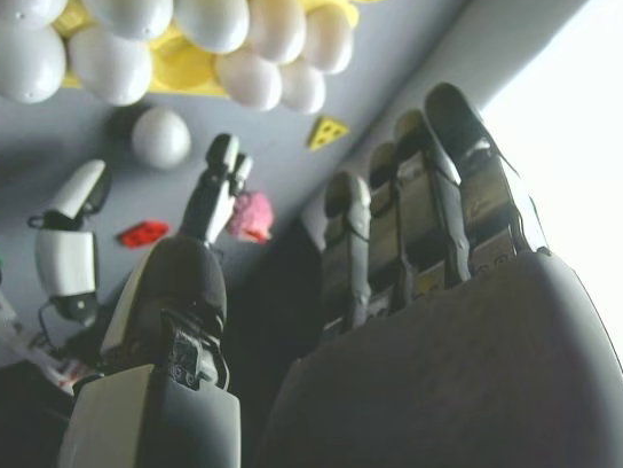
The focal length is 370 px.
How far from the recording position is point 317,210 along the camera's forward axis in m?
0.59

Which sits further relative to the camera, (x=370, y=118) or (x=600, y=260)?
(x=370, y=118)

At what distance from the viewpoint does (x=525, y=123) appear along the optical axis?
0.35 m

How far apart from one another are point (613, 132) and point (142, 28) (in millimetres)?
360

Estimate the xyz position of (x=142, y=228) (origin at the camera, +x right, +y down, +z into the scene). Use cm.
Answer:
(-18.5, -0.5, 43.4)

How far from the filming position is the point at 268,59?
235 millimetres

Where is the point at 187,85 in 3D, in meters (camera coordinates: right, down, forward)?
(-0.081, -0.097, 0.258)

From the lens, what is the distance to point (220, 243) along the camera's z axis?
22.51 inches

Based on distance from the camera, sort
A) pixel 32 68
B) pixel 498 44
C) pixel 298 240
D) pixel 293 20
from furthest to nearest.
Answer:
pixel 298 240 > pixel 498 44 > pixel 293 20 > pixel 32 68

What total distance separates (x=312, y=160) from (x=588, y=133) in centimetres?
30.1

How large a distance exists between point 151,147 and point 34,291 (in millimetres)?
270

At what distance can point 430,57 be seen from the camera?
0.40m

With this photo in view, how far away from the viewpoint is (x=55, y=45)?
19.1 centimetres

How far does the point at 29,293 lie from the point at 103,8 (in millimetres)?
376

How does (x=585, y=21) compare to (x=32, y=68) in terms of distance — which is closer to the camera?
(x=32, y=68)

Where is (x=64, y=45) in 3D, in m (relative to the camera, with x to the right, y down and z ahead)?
(-0.123, -0.094, 0.201)

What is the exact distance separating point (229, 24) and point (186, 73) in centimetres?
6.9

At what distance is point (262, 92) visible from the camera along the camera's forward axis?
25.5 cm

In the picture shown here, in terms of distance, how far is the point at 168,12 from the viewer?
18.8 centimetres

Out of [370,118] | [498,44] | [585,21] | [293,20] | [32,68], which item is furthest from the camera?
[370,118]

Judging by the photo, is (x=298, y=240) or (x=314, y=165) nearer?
(x=314, y=165)

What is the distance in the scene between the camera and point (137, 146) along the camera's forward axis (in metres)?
0.29

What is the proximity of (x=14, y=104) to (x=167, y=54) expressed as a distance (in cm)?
9.9
